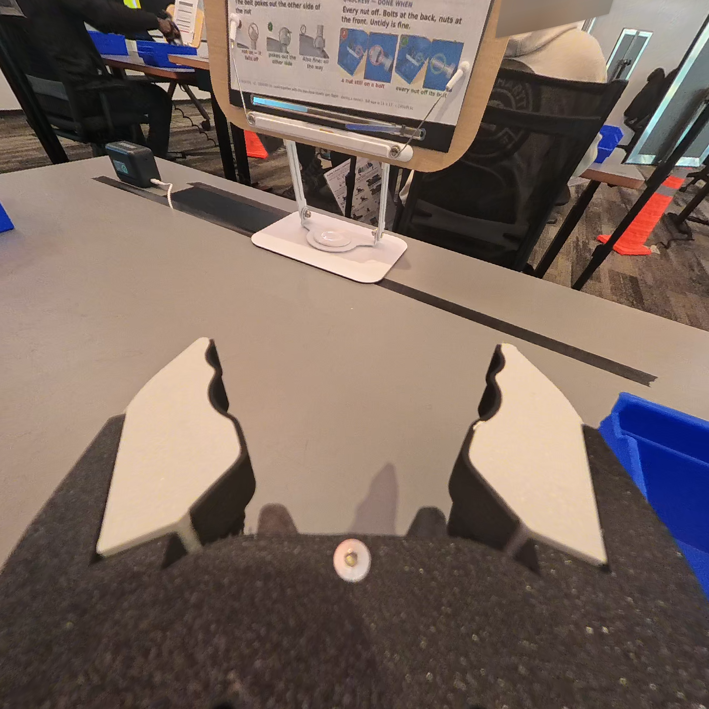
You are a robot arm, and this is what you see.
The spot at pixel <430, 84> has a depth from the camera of 12 inches.
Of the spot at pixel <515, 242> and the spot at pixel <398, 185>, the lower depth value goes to the spot at pixel <515, 242>.
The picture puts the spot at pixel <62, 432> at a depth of 9 inches.
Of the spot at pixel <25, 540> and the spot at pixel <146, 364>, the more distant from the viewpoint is the spot at pixel <146, 364>.
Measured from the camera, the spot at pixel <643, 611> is 2 inches away.
